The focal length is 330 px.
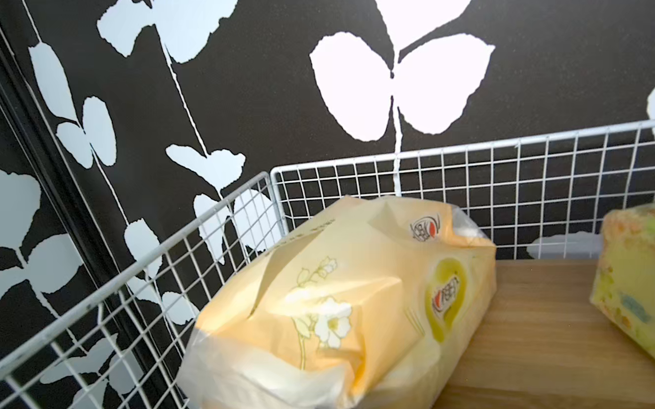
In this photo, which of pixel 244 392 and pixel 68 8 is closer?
pixel 244 392

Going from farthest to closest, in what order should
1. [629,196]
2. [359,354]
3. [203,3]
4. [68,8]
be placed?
[68,8]
[203,3]
[629,196]
[359,354]

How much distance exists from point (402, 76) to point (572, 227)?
16.8cm

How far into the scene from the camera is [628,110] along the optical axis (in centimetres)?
21.6

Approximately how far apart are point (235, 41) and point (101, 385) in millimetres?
584

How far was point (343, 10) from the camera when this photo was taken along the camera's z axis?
26.6cm

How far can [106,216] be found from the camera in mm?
517

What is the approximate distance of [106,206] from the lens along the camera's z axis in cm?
50.6

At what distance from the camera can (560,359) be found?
5.30 inches

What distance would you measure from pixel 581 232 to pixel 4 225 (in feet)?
2.222

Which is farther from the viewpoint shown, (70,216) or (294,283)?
(70,216)

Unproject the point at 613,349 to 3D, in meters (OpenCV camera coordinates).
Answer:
(0.118, 0.056, 0.133)

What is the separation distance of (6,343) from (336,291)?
59.2cm

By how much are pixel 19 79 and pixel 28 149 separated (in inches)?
3.45

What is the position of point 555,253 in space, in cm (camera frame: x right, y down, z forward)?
(18.3, 3.7, 26.5)

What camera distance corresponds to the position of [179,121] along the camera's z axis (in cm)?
38.1

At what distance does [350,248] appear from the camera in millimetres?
126

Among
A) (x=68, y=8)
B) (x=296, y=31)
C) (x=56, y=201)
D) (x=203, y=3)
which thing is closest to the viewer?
(x=296, y=31)

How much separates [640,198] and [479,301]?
0.567ft

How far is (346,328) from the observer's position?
0.104 meters

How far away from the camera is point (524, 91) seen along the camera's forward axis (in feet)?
0.771

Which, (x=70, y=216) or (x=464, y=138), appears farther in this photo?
(x=70, y=216)

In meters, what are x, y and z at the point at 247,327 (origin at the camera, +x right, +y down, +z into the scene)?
(-0.029, 0.041, 0.117)
